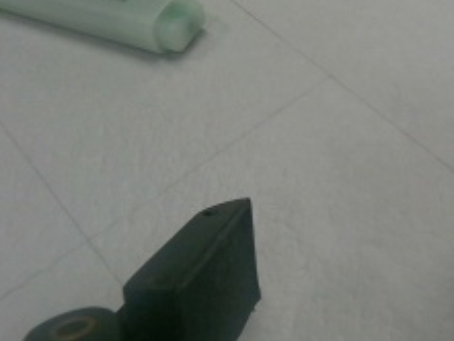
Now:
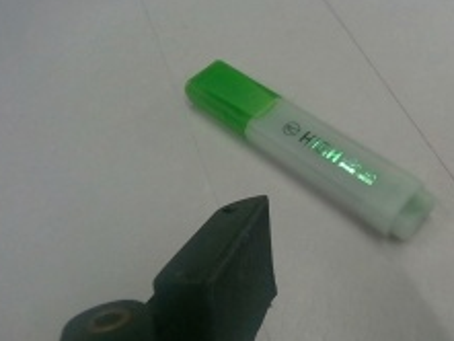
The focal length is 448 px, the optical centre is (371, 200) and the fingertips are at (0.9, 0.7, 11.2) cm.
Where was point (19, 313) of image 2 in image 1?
out of view
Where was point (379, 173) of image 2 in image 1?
out of view
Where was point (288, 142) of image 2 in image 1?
out of view
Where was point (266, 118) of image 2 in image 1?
out of view
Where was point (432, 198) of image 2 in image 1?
[201, 7]
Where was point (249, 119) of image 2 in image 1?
out of view
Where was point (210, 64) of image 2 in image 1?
out of view
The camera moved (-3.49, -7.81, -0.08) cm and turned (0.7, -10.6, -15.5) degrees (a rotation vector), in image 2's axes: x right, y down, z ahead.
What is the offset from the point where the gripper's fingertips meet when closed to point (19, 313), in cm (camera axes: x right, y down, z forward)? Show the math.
Match in image 1: out of view, so can't triangulate
Estimated depth ≈ 15.5 cm
Right of the camera = (x - centre x) × depth / focal length = (19 - 371) × 15.5 / 448 = -12.2 cm
Down from the camera = (y - centre y) × depth / focal length = (313 - 200) × 15.5 / 448 = 3.9 cm
From the fingertips = (right, down, depth) - fingertips = (-12.2, 3.9, 15.5) - (0.9, 0.7, 11.2) = (-13.1, 3.2, 4.3) cm
Between the fingers? no
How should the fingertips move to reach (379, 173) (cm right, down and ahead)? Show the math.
Match in image 1: out of view, so can't triangulate
Estimated depth ≈ 17.0 cm
Right of the camera = (x - centre x) × depth / focal length = (379 - 371) × 17.0 / 448 = 0.3 cm
Down from the camera = (y - centre y) × depth / focal length = (173 - 200) × 17.0 / 448 = -1.0 cm
From the fingertips = (right, down, depth) - fingertips = (0.3, -1.0, 17.0) - (0.9, 0.7, 11.2) = (-0.6, -1.7, 5.8) cm
Between the fingers? no
